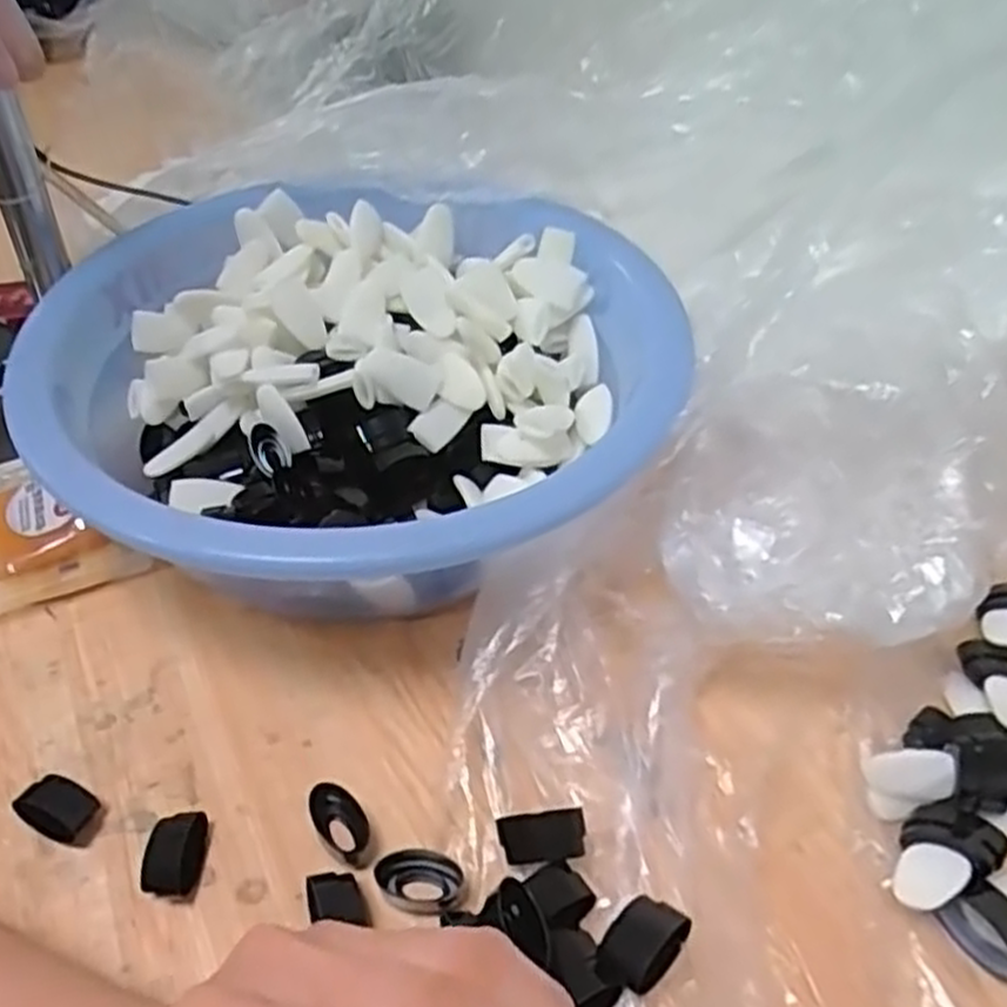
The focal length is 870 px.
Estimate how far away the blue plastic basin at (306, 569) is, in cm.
49.0
